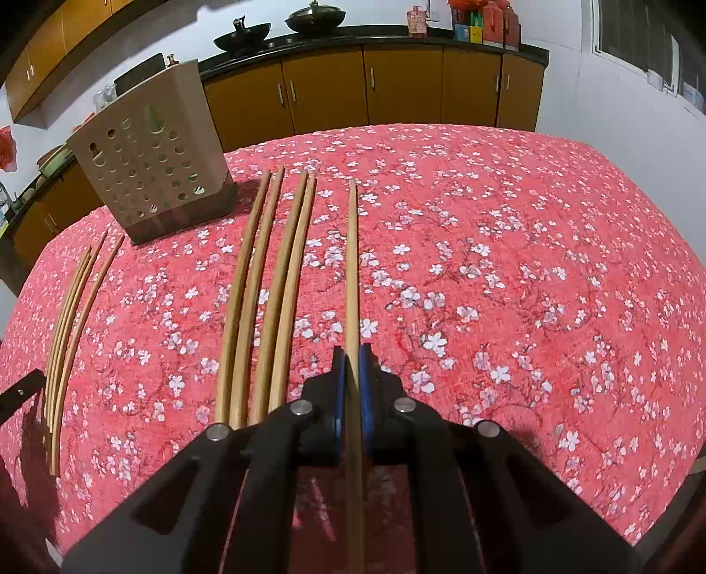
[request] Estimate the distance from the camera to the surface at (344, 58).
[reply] 0.923 meters
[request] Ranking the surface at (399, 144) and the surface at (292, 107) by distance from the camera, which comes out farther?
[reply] the surface at (292, 107)
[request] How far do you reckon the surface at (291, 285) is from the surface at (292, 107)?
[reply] 1.284 meters
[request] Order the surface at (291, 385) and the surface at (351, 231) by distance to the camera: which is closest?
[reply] the surface at (291, 385)
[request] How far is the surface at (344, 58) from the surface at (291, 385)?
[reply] 1.366 meters
